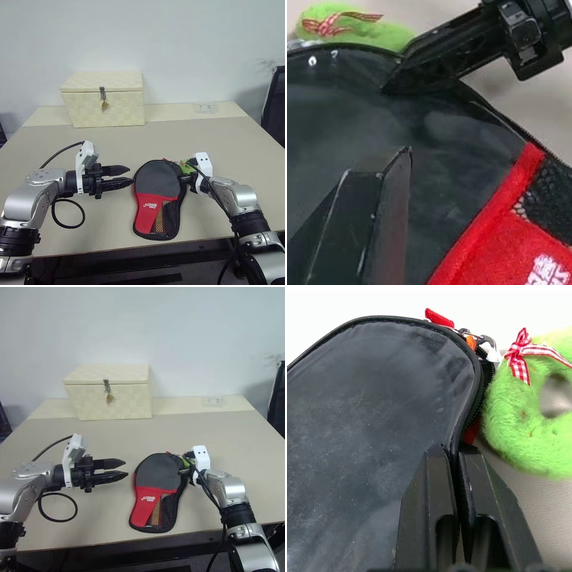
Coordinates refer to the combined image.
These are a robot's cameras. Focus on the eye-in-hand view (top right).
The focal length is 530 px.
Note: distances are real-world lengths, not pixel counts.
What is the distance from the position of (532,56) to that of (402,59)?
0.073m

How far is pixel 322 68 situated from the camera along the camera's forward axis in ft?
0.992

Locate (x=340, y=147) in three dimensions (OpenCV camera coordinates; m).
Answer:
(-0.044, 0.002, 0.269)

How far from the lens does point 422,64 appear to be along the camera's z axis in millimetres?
281

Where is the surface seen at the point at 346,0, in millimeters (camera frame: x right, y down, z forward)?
(-60, -104, 384)

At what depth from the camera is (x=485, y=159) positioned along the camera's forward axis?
0.270m

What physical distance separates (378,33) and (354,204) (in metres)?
0.283

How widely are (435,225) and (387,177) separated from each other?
164 mm

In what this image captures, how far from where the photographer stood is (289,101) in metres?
0.285

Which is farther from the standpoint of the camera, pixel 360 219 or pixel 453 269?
pixel 453 269

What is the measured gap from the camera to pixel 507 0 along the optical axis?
0.837 feet

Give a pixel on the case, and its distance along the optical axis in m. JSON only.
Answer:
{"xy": [307, 156], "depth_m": 0.262}

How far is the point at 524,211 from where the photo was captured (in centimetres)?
25.1

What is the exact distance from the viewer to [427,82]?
0.289 meters

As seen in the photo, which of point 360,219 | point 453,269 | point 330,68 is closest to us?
point 360,219

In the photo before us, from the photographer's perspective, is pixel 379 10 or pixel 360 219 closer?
pixel 360 219

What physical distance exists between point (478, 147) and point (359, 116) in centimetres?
6.5

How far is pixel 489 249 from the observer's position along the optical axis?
9.28 inches
